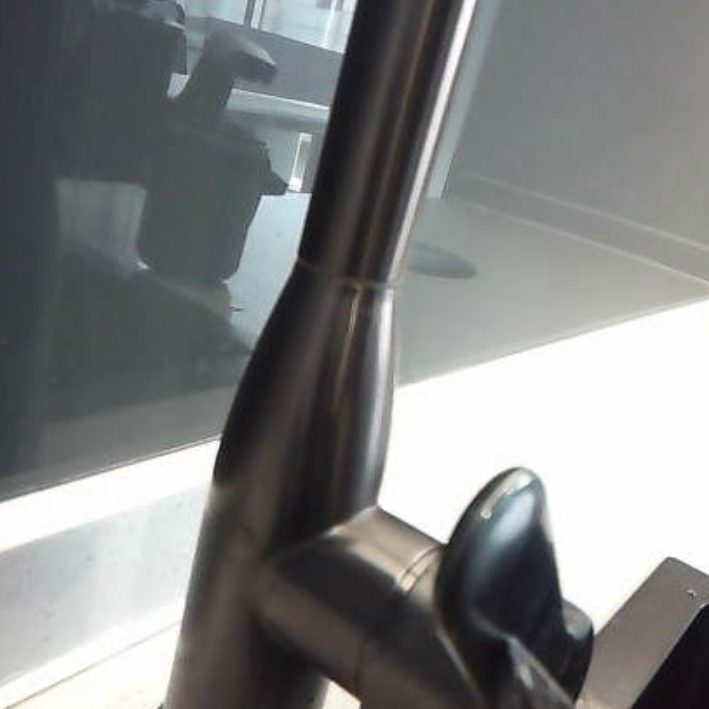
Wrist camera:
(1) is it lined up with the faucet seen at [283, 556] within 0.73 in or not
Solution: no
